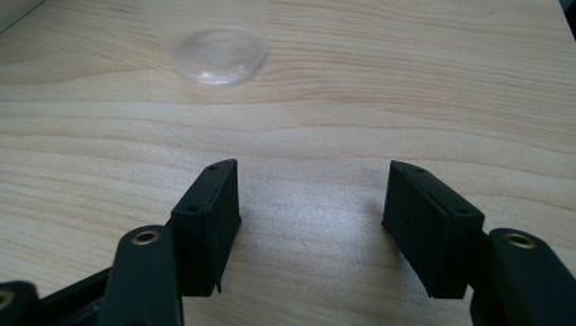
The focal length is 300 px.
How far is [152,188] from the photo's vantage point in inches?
4.52

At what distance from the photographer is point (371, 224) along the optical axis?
0.355 ft

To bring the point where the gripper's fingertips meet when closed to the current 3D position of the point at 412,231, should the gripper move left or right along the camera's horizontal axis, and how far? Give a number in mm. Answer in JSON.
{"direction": "right", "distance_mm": 24}

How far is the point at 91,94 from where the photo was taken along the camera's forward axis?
0.140 metres

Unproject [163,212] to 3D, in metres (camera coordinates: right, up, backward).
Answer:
(-0.046, -0.019, -0.110)

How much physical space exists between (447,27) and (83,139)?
19.7cm

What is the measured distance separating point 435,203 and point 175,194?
89 mm

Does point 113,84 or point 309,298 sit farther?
point 113,84

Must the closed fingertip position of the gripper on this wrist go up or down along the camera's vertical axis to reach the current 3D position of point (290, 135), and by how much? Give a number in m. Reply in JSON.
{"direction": "up", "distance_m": 0.019}

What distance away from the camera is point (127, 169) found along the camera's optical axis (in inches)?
4.68

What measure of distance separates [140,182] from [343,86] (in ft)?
0.329

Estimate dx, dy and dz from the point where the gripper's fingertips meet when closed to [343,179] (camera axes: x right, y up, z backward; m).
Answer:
(0.013, 0.000, -0.005)

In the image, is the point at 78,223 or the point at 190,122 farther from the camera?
the point at 190,122

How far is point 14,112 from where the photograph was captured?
134 millimetres

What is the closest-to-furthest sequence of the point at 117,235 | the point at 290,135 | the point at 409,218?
the point at 409,218, the point at 117,235, the point at 290,135

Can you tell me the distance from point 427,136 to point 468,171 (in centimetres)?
2.2

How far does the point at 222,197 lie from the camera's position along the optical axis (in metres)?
0.076

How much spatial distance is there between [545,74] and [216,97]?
0.167 meters

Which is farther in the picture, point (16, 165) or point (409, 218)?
point (16, 165)

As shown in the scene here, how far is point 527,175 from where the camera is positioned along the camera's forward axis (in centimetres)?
12.0

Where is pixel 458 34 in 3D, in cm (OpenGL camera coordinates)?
(9.7, 7.2, -16.6)

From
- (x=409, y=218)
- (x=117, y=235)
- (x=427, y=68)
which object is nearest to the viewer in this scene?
(x=409, y=218)

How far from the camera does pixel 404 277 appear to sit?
9.9 cm

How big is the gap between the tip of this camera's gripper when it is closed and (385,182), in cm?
3.0

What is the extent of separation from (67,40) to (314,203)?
0.531 feet

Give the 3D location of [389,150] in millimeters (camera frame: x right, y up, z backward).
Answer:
(43, 5, -125)

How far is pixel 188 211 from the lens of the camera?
0.216 ft
